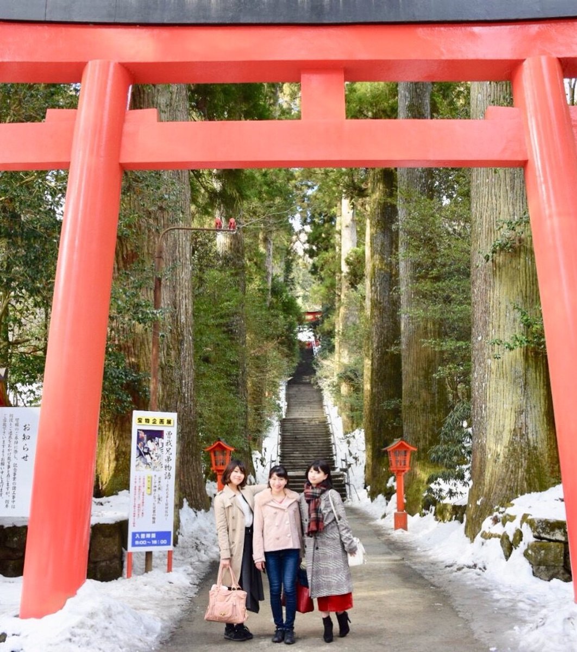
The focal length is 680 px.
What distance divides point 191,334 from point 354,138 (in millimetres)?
6664

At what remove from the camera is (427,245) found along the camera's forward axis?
12438 mm

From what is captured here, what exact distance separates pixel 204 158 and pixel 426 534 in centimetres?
780

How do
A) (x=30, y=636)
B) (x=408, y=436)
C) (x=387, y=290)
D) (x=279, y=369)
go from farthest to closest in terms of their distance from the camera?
(x=279, y=369)
(x=387, y=290)
(x=408, y=436)
(x=30, y=636)

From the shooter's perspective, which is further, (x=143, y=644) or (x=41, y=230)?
(x=41, y=230)

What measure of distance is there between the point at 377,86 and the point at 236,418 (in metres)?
8.57

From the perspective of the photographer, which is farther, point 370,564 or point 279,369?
point 279,369

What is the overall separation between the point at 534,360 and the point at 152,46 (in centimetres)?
530

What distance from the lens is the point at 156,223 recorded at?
945cm

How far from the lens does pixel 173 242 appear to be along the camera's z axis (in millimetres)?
10375

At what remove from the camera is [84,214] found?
545 cm

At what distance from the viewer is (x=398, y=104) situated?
14586 mm

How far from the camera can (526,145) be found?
5.64 meters

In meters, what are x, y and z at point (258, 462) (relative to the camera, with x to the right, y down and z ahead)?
(-1.16, 5.36, 26.66)

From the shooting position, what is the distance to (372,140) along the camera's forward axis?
559 centimetres

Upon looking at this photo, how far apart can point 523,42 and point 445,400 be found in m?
9.13

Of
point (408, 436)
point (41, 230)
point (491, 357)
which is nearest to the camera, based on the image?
point (41, 230)

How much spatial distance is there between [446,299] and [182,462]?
18.9ft

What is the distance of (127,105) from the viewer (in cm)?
598

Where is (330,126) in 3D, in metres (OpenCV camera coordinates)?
(0.35, -1.65, 5.62)

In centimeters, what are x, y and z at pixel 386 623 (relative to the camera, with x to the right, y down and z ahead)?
(78, 239, 547)

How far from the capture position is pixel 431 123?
561 cm

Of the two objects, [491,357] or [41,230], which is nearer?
[41,230]
